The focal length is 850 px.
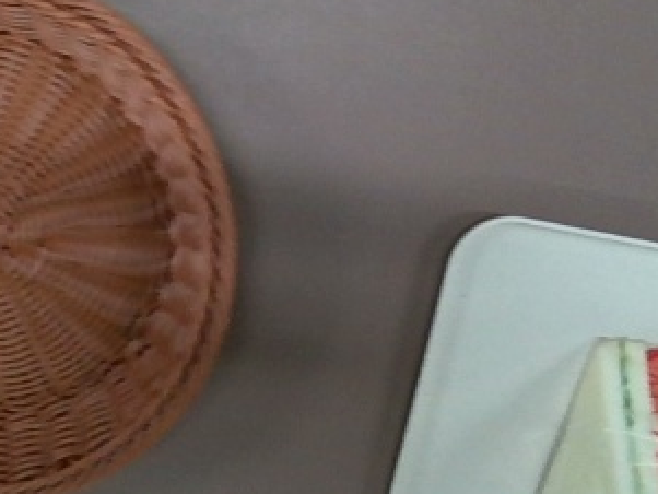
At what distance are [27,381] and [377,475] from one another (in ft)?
0.710

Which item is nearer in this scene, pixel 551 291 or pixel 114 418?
pixel 114 418

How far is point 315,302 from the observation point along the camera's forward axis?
492 millimetres

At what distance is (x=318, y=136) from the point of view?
47.0cm

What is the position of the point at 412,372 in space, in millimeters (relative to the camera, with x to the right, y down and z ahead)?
(47, 74, 507)

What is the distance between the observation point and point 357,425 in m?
0.512

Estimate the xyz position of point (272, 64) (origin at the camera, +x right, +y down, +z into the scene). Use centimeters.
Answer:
(-3.1, -9.9, 45.8)

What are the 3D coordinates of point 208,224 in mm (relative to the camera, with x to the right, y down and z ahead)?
(-61, -11, 421)

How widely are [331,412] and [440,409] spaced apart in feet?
0.211

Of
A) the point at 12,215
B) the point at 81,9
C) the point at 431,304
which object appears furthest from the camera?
the point at 431,304

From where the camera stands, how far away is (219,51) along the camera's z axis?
45.4 centimetres

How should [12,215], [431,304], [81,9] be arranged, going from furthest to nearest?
[431,304] > [12,215] > [81,9]

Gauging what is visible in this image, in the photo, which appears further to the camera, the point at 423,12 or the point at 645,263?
the point at 645,263

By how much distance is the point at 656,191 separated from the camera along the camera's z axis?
493 millimetres

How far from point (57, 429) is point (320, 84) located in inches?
9.54

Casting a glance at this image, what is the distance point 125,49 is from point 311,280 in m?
0.171

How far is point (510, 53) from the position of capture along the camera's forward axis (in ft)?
1.538

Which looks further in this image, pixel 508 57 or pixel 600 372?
pixel 600 372

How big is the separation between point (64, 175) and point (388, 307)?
0.197 meters

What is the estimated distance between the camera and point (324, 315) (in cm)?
49.4

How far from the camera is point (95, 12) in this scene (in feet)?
1.274

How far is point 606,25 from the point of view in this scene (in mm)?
470

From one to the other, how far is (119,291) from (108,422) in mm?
73
